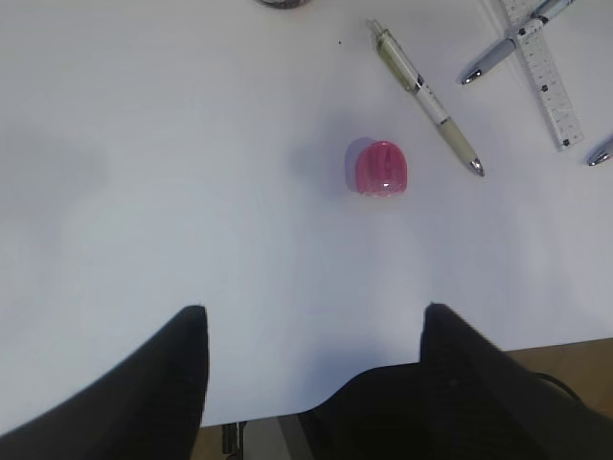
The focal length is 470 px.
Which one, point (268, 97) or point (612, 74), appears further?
point (612, 74)

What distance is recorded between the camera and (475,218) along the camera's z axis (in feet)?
1.252

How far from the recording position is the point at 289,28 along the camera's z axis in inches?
14.12

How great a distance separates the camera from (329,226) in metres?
0.356

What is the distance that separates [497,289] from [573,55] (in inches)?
8.41

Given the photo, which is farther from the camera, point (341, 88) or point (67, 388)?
point (341, 88)

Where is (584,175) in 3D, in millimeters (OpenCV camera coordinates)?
(236, -33, 405)

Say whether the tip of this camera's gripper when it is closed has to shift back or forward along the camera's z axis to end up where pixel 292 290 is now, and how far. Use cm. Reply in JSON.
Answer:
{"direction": "forward", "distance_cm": 22.7}

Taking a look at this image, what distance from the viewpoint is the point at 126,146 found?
0.329m

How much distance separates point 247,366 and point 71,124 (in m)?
0.207

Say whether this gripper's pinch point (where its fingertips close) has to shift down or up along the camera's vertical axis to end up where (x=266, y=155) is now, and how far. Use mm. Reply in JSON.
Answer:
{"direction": "up", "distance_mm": 75}

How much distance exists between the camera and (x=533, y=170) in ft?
1.296

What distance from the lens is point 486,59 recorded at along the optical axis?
38.4 cm

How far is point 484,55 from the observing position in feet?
1.284

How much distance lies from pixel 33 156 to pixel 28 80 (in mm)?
51

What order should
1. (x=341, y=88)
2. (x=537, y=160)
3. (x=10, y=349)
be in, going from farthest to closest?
(x=537, y=160)
(x=341, y=88)
(x=10, y=349)

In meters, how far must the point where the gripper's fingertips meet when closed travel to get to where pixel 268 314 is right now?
0.228

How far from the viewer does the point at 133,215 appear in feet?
1.075

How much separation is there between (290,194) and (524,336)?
22.2cm

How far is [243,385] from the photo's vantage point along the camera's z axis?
337mm

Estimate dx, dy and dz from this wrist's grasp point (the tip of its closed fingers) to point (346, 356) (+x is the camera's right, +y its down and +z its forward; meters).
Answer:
(0.027, 0.075, 0.232)

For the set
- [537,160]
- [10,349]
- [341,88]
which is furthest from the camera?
[537,160]

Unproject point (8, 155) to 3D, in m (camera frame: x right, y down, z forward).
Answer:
(-0.197, -0.039, 0.314)

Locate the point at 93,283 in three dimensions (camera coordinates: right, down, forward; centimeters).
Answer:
(-14.4, 4.6, 32.0)

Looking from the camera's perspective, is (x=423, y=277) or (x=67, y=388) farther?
(x=423, y=277)

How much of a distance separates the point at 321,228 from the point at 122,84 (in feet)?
0.572

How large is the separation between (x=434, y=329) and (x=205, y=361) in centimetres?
5.5
